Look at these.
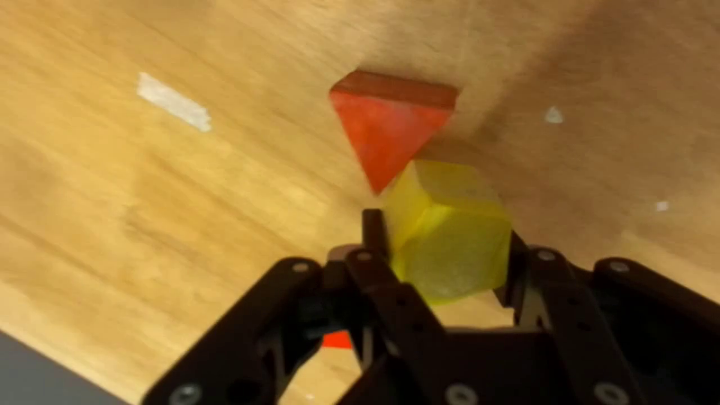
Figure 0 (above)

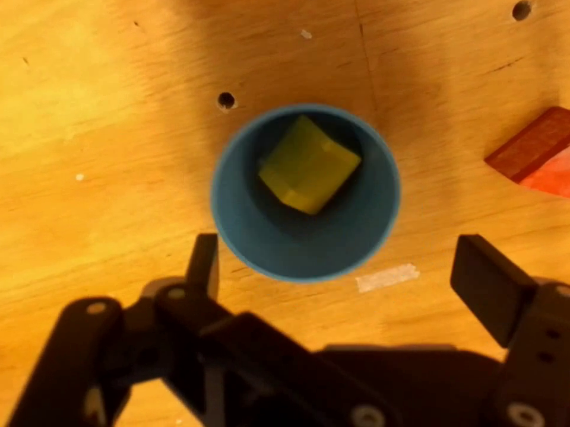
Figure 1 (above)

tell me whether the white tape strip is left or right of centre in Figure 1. right
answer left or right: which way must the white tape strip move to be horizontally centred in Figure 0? right
